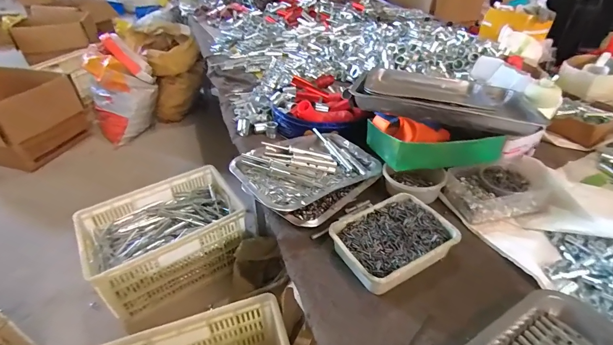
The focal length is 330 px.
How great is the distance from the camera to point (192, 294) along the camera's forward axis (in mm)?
1076

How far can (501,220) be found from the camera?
567mm

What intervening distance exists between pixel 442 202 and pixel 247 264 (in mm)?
683

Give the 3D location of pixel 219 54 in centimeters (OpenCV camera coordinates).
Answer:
(-34.4, -46.7, 128.9)

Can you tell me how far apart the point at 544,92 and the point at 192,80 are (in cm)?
170.3

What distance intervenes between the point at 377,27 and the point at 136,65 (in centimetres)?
121.1

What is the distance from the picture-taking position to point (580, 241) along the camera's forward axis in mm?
495

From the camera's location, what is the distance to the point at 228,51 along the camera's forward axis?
1312mm

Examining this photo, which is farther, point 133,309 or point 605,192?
point 133,309

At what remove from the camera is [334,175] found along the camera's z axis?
25.01 inches

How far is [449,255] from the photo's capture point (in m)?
0.517

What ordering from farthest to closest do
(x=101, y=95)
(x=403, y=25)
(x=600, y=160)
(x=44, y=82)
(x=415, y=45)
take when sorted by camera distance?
(x=101, y=95) → (x=44, y=82) → (x=403, y=25) → (x=415, y=45) → (x=600, y=160)

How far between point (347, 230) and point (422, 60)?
0.606 meters

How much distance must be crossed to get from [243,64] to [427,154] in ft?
2.648

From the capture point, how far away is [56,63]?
200.3 cm

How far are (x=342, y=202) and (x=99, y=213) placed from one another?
2.892 ft

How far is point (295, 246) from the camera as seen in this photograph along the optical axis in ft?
1.765

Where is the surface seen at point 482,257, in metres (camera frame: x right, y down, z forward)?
(0.277, 0.134, 0.511)

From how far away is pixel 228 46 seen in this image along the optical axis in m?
1.351

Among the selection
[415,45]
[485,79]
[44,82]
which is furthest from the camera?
[44,82]

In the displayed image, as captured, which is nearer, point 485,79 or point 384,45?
point 485,79

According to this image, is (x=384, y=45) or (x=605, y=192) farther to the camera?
(x=384, y=45)

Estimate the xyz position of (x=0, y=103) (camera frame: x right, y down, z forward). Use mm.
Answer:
(-1403, -319, 1492)
